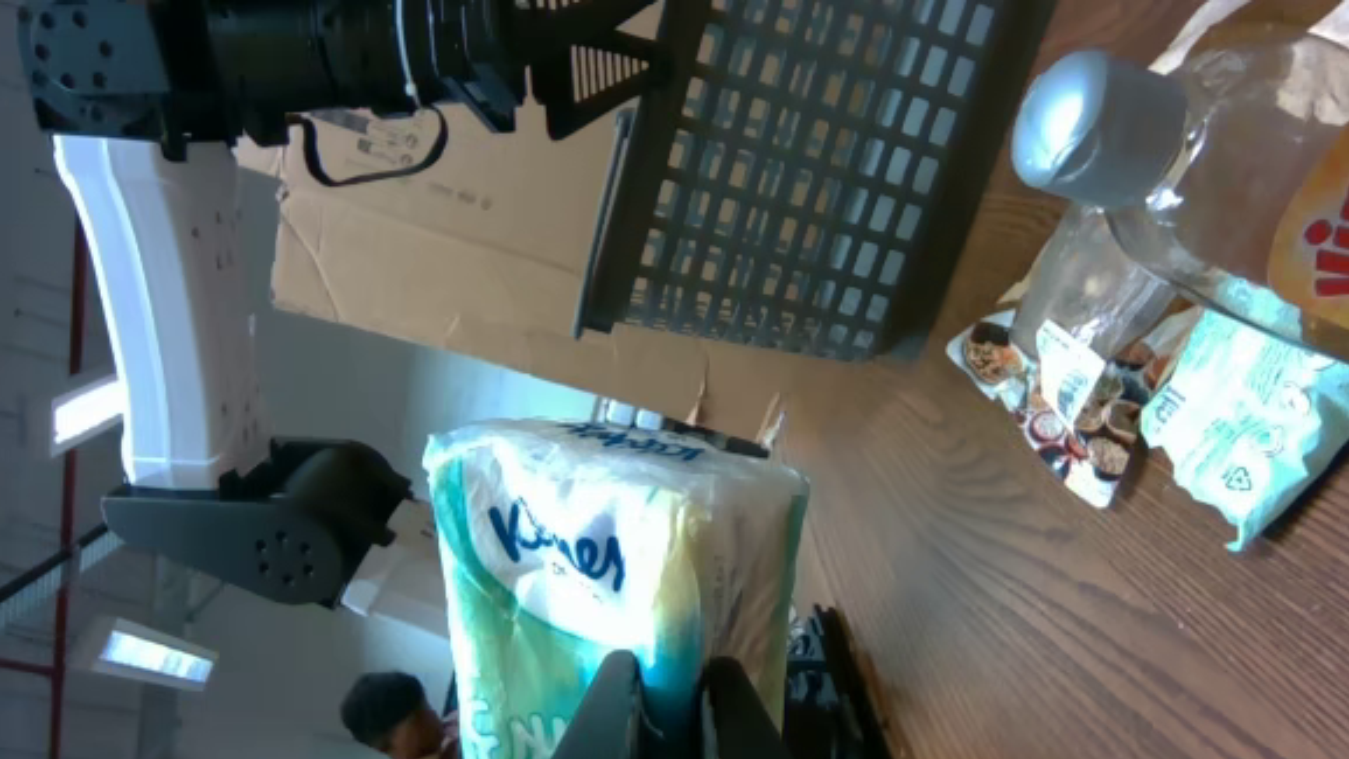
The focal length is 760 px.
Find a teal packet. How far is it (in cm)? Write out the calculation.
Location: (1256, 409)
Opposite edges: (1169, 376), (1319, 471)
Span in the image = sqrt((1319 - 1169)^2 + (471 - 376)^2) = 178 px
Real span ≈ 6.6 cm
Distance = focal length * real span / span in the image = 760 * 6.6 / 178 = 28.2 cm
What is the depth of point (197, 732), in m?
4.102
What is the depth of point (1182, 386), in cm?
29.9
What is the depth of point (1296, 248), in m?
0.169
